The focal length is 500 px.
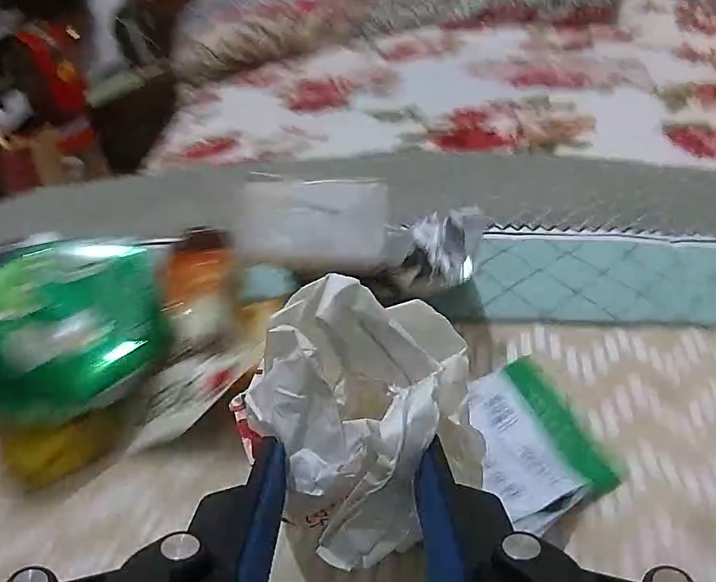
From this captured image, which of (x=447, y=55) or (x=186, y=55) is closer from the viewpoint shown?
(x=447, y=55)

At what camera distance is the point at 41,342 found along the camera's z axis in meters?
0.19

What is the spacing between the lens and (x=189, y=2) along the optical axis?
1817mm

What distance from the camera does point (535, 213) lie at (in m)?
0.32

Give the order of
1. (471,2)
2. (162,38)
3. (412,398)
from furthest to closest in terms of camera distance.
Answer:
(162,38) > (471,2) > (412,398)

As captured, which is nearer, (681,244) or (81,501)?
(81,501)

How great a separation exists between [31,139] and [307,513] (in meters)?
1.75

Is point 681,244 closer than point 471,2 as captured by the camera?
Yes

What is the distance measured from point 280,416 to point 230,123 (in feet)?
2.73

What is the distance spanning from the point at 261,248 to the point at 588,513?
167 mm

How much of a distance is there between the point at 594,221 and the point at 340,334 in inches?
9.74

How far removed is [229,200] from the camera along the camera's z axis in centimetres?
41.2

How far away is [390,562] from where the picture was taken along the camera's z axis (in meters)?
0.15

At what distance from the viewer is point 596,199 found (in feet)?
1.08

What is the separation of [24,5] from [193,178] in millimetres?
1840

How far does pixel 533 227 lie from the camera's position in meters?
0.31

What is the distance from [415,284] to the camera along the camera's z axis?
0.21 metres

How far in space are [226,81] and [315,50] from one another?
24.6cm

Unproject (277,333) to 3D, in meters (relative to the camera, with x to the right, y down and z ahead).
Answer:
(-0.020, 0.010, 0.123)

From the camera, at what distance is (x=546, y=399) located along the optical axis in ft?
0.62

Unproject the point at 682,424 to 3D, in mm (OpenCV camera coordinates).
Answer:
(137, 53, 174)

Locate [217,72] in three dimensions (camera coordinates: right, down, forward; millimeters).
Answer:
(-361, -580, 1198)

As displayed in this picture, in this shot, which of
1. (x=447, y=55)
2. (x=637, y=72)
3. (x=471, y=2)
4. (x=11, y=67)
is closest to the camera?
(x=637, y=72)
